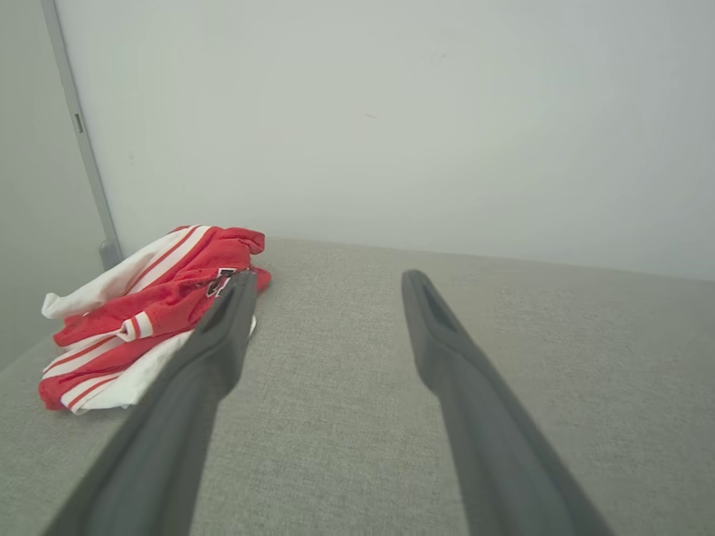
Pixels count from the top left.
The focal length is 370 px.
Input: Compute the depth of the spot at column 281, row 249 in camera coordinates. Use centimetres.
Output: I'd estimate 50.8cm.
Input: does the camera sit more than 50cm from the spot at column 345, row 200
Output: Yes
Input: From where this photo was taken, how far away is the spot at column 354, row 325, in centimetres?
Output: Maybe 34.3cm.
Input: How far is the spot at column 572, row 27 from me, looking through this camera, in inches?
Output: 20.4in or so.
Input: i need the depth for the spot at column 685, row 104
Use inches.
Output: Roughly 21.1in.
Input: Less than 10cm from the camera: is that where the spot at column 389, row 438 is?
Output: No
